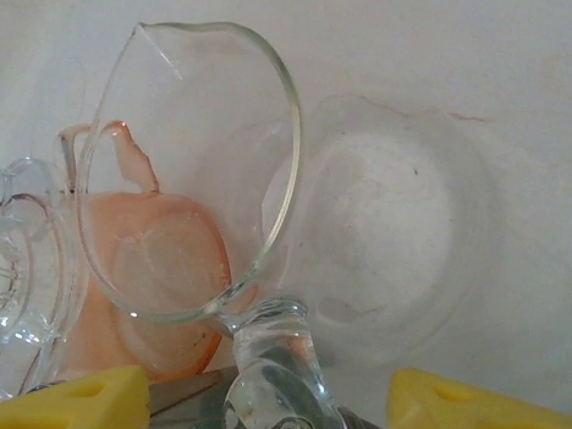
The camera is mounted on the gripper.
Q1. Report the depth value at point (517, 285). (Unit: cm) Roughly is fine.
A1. Roughly 17 cm

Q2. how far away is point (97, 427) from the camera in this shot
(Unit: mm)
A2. Roughly 67 mm

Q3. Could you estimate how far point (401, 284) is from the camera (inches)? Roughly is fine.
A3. Roughly 8 in

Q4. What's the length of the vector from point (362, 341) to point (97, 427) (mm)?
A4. Roughly 145 mm

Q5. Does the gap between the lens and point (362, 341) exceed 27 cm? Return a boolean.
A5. False

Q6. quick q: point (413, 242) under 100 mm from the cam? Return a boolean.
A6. False

